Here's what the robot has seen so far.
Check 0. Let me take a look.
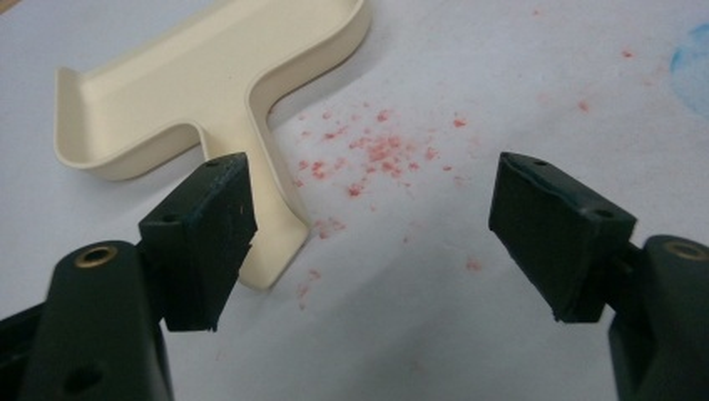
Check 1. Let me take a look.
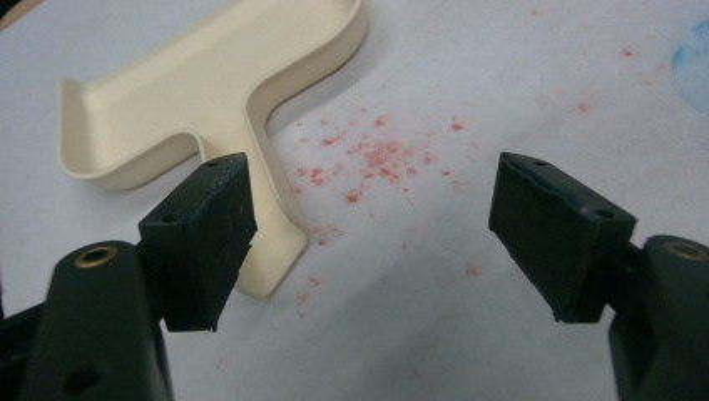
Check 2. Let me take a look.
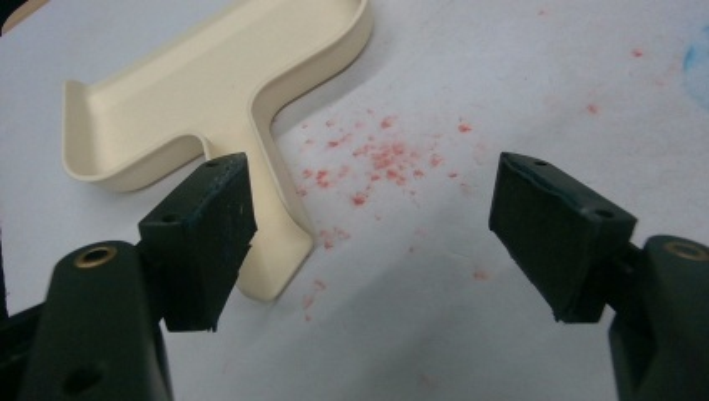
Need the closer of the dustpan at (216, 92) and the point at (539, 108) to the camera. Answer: The point at (539, 108)
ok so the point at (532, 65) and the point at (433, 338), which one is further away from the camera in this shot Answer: The point at (532, 65)
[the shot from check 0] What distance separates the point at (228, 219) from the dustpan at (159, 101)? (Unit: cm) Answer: About 14.6 centimeters
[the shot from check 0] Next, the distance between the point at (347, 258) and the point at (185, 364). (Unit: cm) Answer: About 7.3 centimeters
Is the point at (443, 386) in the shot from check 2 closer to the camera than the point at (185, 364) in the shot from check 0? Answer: Yes
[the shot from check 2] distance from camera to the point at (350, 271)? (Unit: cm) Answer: About 13.5 centimeters
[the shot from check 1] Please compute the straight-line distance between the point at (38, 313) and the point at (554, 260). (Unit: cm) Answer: About 10.3 centimeters
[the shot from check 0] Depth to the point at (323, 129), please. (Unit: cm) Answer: About 16.4 centimeters
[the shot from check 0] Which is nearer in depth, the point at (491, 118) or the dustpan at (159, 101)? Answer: The point at (491, 118)
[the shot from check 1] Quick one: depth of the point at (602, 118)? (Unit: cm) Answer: About 13.1 centimeters
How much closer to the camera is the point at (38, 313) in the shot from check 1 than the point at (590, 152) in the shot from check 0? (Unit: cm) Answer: 6.4 centimeters
